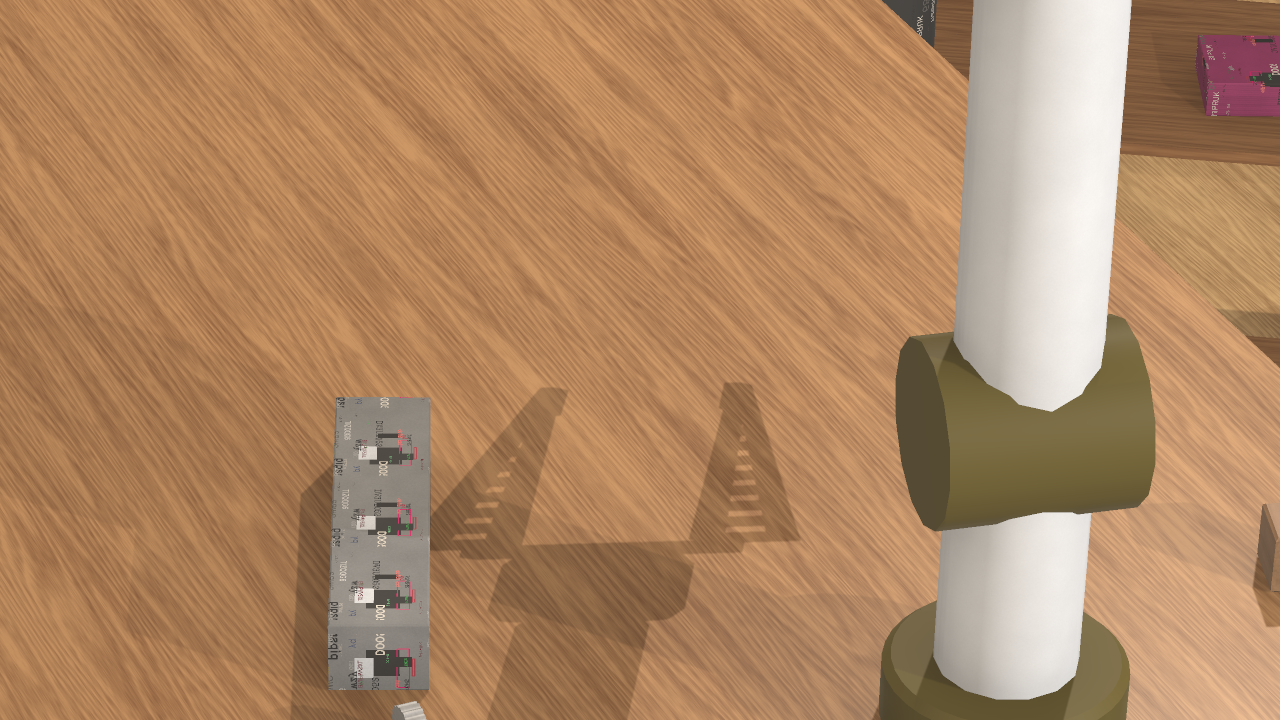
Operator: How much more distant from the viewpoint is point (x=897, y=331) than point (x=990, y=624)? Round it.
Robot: In this image, point (x=897, y=331) is behind point (x=990, y=624) by roughly 0.3 m.
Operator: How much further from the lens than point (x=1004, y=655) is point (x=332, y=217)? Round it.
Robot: Subtracting the depth of point (x=1004, y=655) from that of point (x=332, y=217) gives 0.4 m.
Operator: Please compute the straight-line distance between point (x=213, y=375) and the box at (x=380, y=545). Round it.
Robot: The 3D distance between point (x=213, y=375) and the box at (x=380, y=545) comes to 0.2 m.
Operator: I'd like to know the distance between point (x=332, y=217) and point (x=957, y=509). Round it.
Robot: A string stretched from point (x=332, y=217) to point (x=957, y=509) would measure 0.6 m.
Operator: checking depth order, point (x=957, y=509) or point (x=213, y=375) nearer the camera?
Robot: Out of point (x=957, y=509) and point (x=213, y=375), closest to the camera is point (x=957, y=509).
